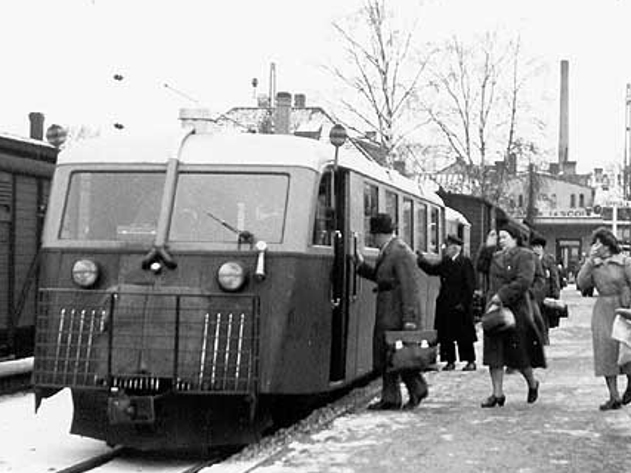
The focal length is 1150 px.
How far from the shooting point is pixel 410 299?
10.5 meters

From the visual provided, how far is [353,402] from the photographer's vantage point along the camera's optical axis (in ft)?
40.2

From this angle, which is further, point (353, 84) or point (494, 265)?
point (353, 84)

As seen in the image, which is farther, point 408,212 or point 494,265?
point 408,212

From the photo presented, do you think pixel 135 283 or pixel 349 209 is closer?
pixel 135 283

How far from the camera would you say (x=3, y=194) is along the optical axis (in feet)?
44.0

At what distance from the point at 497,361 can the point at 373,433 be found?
2.03 meters

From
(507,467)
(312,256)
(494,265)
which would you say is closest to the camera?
(507,467)

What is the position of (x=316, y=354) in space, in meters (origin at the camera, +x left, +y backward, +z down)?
(-0.01, -9.44, 0.97)

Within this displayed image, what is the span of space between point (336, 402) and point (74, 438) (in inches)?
130

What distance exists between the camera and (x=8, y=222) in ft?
44.4

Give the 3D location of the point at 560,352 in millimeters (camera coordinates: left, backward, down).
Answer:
(-3817, -17671, 1806)

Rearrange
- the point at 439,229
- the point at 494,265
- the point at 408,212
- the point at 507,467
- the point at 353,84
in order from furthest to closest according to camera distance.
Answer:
1. the point at 353,84
2. the point at 439,229
3. the point at 408,212
4. the point at 494,265
5. the point at 507,467

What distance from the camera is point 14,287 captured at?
13606 millimetres

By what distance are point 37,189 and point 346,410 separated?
527cm

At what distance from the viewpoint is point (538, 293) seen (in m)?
15.6

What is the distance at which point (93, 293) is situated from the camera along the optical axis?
884cm

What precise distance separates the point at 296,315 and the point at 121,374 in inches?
55.3

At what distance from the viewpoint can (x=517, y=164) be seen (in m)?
52.9

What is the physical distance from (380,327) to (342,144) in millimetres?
1738

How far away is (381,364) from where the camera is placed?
10760mm

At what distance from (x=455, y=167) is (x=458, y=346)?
3576 cm

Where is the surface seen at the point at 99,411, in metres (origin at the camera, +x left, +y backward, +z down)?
(1.66, -8.94, 1.35)
